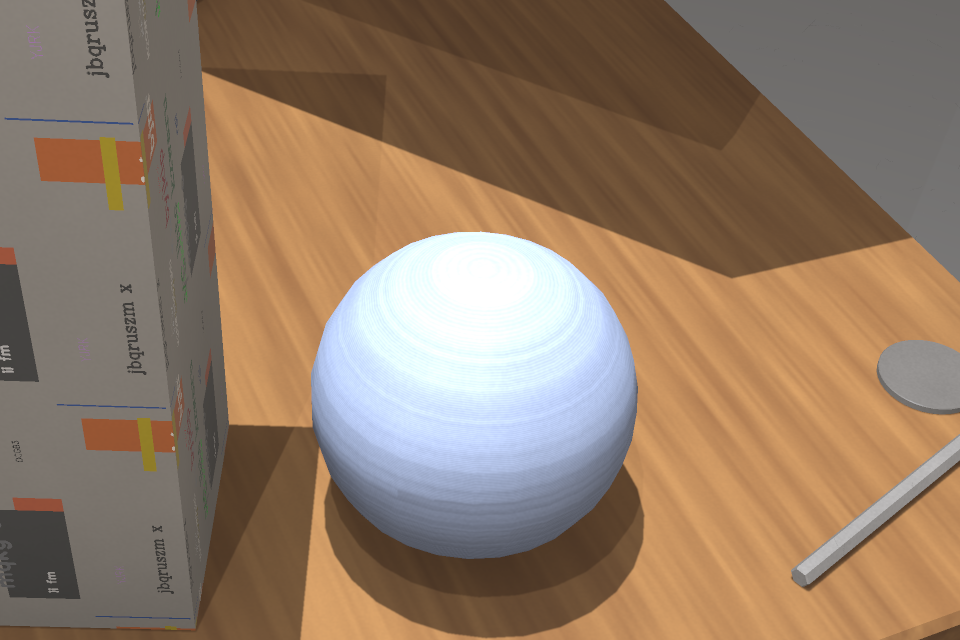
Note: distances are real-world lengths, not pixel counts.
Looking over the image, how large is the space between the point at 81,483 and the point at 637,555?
119 mm

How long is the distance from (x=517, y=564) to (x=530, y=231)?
4.59 inches

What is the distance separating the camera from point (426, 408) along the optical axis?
0.887ft

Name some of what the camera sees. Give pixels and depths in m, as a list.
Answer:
- coin (922,375): 0.362 m

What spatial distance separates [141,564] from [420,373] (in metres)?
0.065

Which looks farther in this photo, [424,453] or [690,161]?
[690,161]

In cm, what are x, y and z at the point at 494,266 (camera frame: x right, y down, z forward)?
(0.3, -1.0, 28.1)

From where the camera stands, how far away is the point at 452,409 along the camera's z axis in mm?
269

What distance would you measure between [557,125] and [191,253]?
0.191m

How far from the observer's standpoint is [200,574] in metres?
0.298

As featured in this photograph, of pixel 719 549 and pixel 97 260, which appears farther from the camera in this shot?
pixel 719 549

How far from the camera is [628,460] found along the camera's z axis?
1.107 feet

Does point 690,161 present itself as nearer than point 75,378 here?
No

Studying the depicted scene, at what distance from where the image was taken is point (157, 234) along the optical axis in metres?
0.235

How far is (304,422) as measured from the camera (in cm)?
34.1

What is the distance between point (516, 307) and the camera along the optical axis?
27.5 cm

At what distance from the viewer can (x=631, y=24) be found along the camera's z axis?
49.0cm

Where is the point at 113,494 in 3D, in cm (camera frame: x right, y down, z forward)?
(-6.6, 3.2, 26.8)
